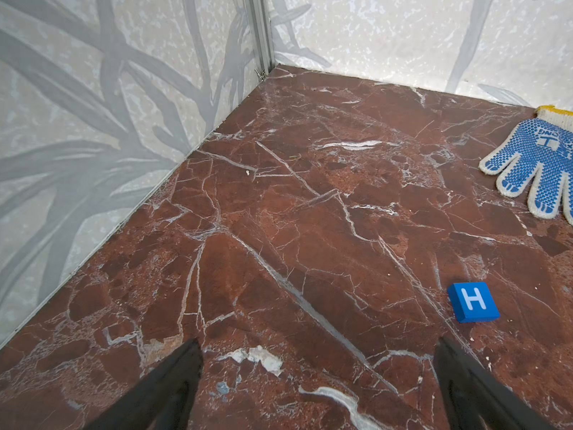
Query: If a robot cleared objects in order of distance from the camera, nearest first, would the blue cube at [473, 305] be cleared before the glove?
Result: yes
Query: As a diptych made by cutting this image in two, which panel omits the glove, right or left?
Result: left
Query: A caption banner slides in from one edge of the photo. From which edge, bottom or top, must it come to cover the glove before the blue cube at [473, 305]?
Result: top
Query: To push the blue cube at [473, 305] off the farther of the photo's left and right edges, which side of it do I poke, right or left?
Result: right
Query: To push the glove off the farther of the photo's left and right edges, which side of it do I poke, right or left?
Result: right
